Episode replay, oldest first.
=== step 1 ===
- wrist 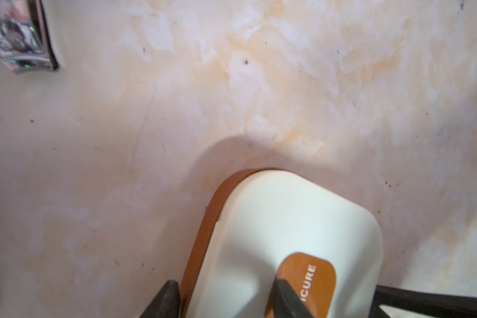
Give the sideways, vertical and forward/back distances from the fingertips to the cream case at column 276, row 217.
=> 0.9 in to the right; 1.2 in up; 0.5 in forward
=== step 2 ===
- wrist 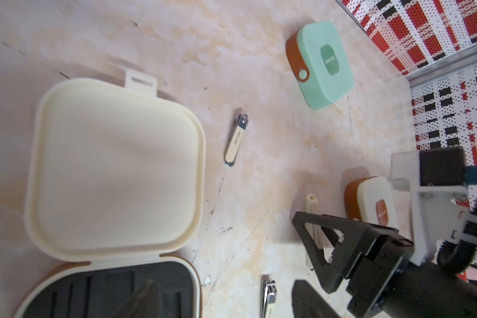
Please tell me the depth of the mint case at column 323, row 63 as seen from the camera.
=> 10.9 in
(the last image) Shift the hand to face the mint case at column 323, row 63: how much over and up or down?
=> 5.4 in to the right; 3.6 in up
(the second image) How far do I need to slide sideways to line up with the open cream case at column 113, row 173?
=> 3.2 in to the left
